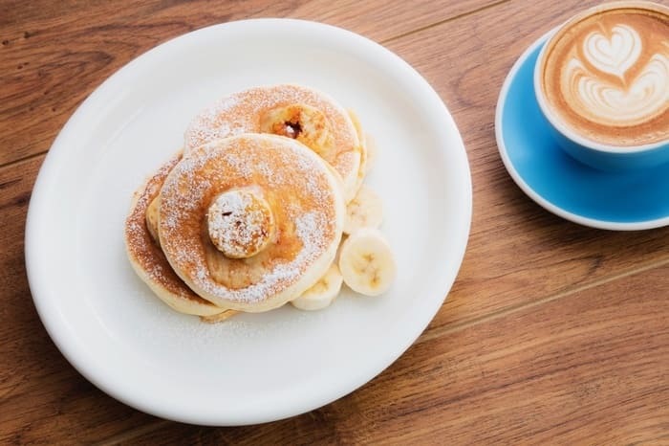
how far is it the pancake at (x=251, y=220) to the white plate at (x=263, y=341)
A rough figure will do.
About 8 cm apart.
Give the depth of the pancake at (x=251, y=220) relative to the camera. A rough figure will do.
Approximately 60 cm.
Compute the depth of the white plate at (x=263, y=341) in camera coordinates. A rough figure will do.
About 64 cm.
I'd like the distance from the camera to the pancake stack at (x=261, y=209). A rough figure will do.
Roughly 61 cm from the viewpoint.
